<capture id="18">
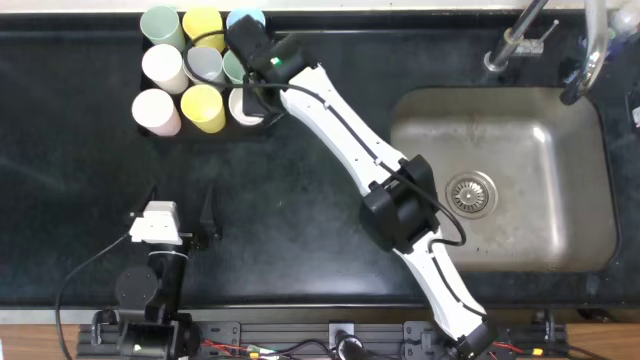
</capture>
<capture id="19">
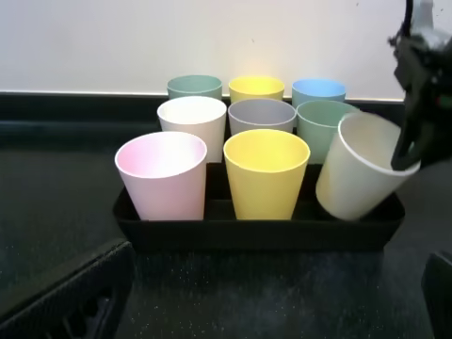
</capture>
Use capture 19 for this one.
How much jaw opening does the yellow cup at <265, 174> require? Approx. 6.8 cm.
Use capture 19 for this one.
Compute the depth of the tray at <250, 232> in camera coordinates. Approx. 27.3 cm.
